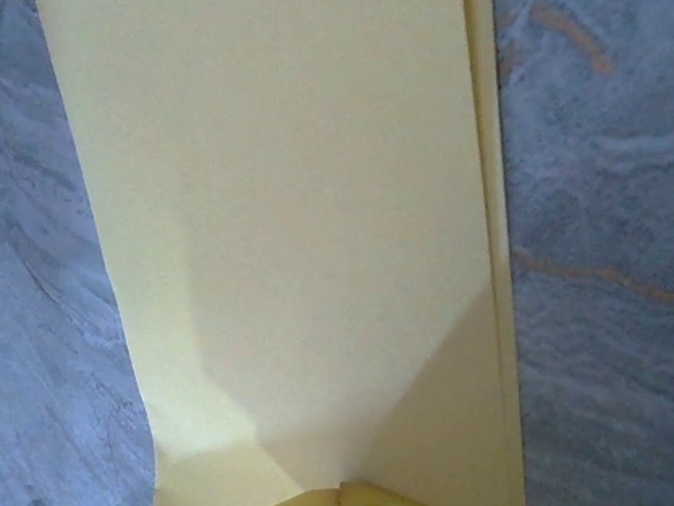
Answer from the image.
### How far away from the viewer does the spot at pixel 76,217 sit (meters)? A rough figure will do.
About 0.15 m

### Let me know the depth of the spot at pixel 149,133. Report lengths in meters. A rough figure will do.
About 0.11 m

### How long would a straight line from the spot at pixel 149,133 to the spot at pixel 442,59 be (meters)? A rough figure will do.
About 0.06 m

